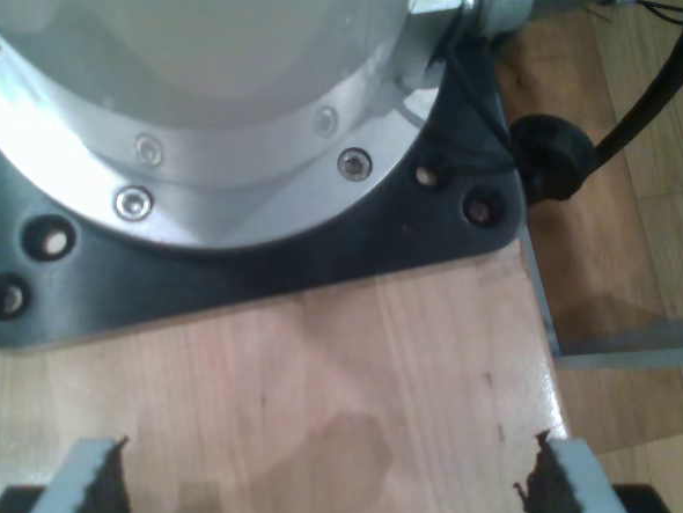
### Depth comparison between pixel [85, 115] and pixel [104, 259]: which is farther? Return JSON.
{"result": "pixel [104, 259]"}

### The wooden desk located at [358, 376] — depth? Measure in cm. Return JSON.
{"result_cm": 18.1}

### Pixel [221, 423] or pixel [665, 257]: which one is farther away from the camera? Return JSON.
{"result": "pixel [665, 257]"}

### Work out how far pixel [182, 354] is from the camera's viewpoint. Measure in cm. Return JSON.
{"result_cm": 17.7}

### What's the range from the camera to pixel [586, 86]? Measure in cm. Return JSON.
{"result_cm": 109.3}

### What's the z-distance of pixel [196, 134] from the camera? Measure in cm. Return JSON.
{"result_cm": 10.5}

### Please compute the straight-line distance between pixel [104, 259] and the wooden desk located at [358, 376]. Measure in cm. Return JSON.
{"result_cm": 6.8}

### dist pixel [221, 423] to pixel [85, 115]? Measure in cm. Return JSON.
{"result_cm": 9.6}

